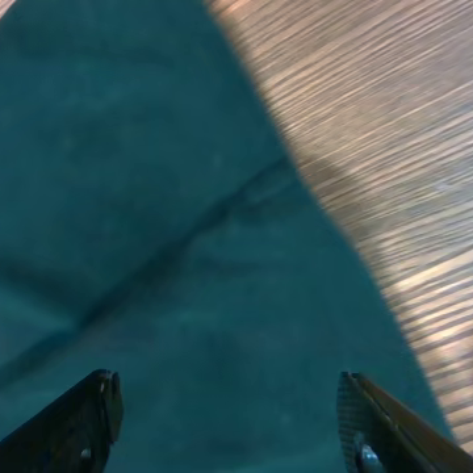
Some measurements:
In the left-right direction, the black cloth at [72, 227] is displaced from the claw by 7 centimetres left.
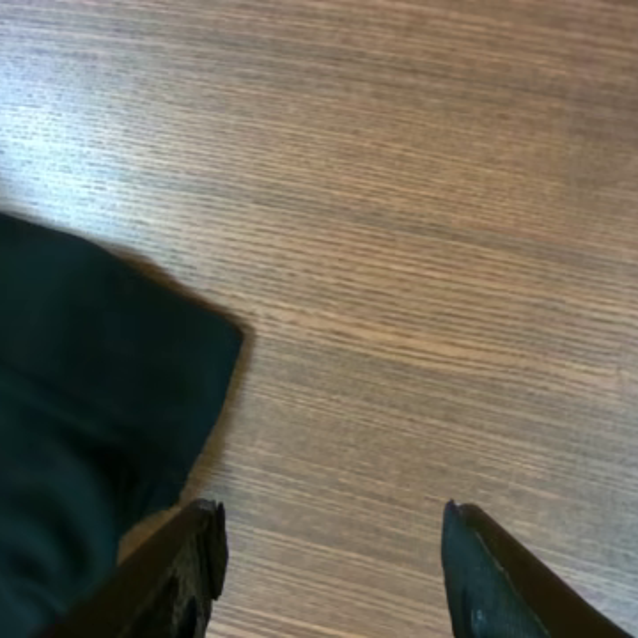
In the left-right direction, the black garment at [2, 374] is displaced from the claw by 15 centimetres left.
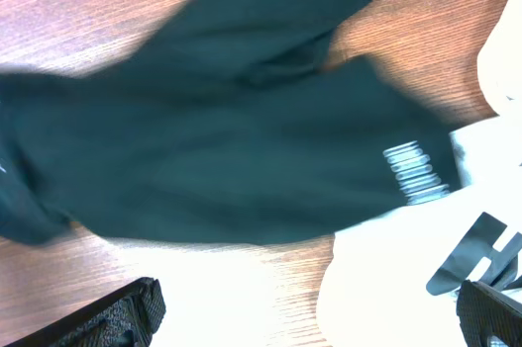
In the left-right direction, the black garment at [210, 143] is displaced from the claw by 9 centimetres left.
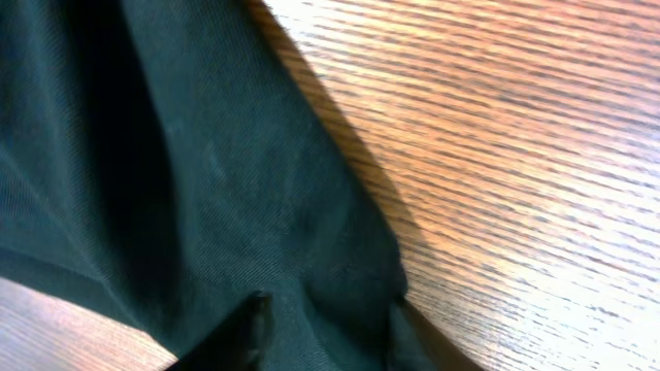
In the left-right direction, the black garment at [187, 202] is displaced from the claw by 5 centimetres left.
